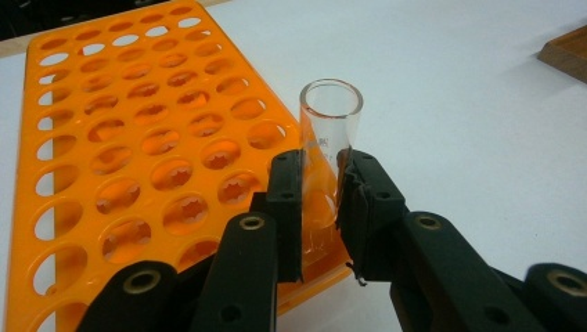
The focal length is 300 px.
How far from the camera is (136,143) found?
14.5cm

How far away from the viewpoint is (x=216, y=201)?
0.122 m

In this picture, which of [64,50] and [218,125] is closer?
[218,125]

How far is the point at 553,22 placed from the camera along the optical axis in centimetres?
29.1

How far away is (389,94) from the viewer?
233 millimetres

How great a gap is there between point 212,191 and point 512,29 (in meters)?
0.326

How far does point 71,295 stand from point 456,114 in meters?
0.239

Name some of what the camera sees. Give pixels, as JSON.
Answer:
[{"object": "uncapped clear glass test tube", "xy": [328, 147]}]

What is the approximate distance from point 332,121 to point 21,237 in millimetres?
128

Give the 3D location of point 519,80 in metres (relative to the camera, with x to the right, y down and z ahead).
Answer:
(0.180, -0.068, 0.237)

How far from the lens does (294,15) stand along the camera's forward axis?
1.057ft

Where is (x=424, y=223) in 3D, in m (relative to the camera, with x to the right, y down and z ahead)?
(0.032, 0.014, 0.074)

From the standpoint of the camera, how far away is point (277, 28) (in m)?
0.306

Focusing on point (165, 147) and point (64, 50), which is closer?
point (165, 147)

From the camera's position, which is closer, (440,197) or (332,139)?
(332,139)

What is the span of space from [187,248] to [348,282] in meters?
0.082

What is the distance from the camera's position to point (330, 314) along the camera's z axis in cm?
13.6

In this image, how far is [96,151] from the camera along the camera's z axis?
0.467ft
